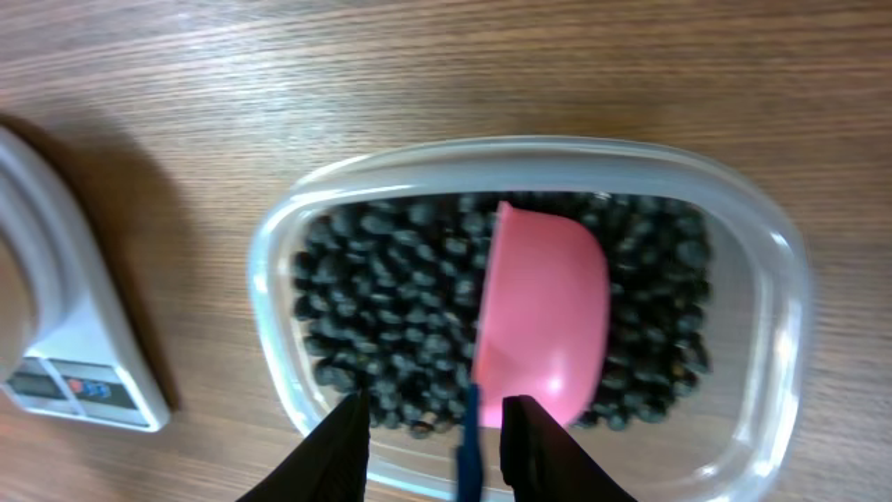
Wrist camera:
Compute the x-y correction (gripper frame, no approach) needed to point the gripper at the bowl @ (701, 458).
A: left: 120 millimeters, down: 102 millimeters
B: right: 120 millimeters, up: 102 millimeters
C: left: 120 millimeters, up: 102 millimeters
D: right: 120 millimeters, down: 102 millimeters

D

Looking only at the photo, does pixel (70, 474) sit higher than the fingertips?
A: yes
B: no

B

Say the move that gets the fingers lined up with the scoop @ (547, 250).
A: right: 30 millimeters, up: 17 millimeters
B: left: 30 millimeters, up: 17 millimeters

A

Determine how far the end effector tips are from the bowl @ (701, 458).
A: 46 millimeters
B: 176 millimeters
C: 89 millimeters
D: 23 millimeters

B

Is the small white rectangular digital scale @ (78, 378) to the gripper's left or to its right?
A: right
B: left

B

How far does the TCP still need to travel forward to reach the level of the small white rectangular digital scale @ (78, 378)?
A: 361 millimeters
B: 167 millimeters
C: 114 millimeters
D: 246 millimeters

B

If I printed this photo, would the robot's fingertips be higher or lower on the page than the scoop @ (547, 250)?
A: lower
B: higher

A

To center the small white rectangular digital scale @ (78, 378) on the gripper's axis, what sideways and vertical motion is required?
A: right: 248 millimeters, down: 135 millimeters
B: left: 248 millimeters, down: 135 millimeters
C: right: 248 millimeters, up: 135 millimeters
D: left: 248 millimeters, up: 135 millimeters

B

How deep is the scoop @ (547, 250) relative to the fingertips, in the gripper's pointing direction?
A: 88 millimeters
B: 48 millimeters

B

